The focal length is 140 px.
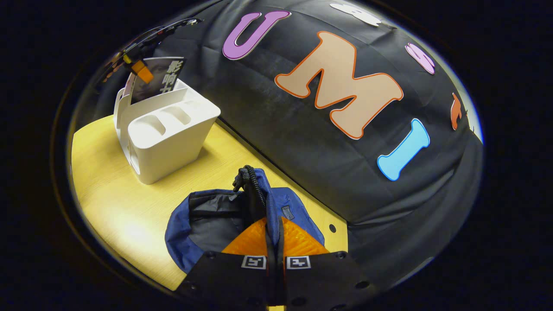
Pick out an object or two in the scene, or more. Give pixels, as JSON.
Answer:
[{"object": "open schoolbag", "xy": [203, 216]}]

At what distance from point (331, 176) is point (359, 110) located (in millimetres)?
319

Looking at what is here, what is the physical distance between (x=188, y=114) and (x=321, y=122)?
1.308ft

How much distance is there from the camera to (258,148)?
592mm

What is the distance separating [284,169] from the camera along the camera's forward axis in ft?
2.009

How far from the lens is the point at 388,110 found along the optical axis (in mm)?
317

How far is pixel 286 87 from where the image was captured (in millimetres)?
395

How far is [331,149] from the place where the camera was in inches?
18.90

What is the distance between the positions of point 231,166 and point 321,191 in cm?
41.9

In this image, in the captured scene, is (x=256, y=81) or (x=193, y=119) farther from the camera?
(x=256, y=81)

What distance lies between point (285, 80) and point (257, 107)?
154 millimetres

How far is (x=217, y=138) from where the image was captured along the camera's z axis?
523 mm

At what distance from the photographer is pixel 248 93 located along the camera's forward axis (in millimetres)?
449

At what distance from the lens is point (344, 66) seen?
0.288 metres

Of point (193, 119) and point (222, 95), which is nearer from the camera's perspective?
point (193, 119)

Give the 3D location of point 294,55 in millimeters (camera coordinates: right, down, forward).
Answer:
(56, -370, 316)

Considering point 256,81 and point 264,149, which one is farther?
point 264,149

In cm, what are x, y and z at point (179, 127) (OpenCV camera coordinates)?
(-20.1, -7.5, 22.6)
